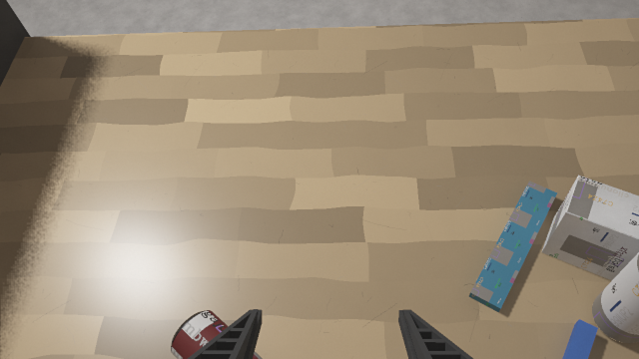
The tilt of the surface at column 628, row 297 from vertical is 0°.
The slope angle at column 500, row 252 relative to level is 0°.
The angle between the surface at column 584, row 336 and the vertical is 90°.
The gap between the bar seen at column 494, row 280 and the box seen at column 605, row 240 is 0.3 inches.
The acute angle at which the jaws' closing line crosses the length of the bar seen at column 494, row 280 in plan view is 57°.
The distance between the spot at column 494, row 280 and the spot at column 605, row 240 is 4.3 inches.
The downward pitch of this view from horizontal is 56°.
